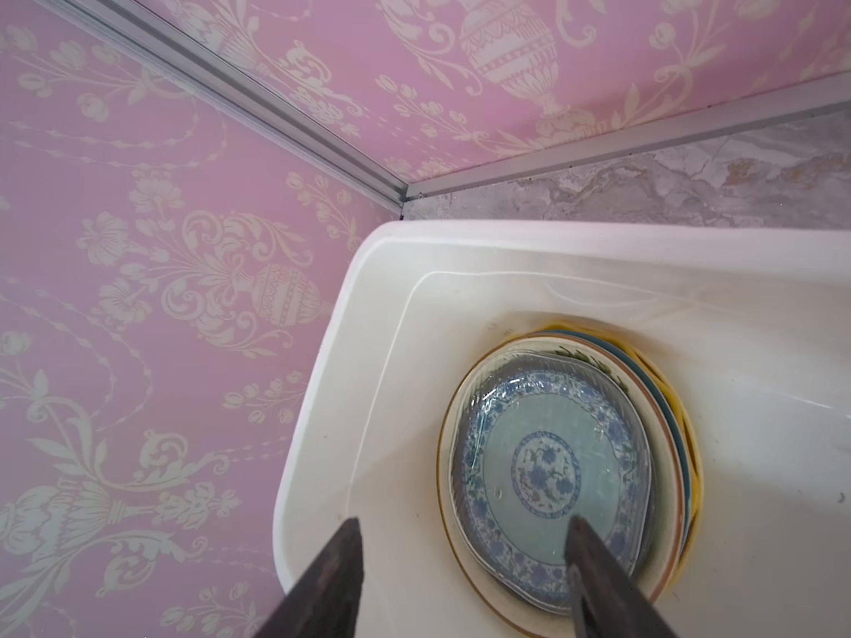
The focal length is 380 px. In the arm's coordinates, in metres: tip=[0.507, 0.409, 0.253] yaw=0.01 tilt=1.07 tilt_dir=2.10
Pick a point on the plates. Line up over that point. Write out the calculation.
Plates: pixel (544, 467)
Where the gripper would land: (658, 512)
Offset right in the image ~ -0.074 m
Offset up in the image ~ 0.027 m
Image right, in the arm's axes = (cos(yaw), sin(yaw)) = (cos(0.01), sin(0.01)) = (1.000, 0.010)
Image up, in the arm's axes = (-sin(yaw), cos(yaw)) = (-0.010, 1.000)
Move = offset right * image right + offset up * image up = -0.074 * (1.000, 0.010) + 0.027 * (-0.010, 1.000) = (-0.074, 0.026) m
Goal = tip + move = (0.507, 0.409) + (-0.074, 0.026) = (0.433, 0.435) m
Length of the move = sqrt((-0.074)**2 + 0.026**2) = 0.078 m
Lined up already (within 0.02 m)? 0.078 >= 0.02, so no
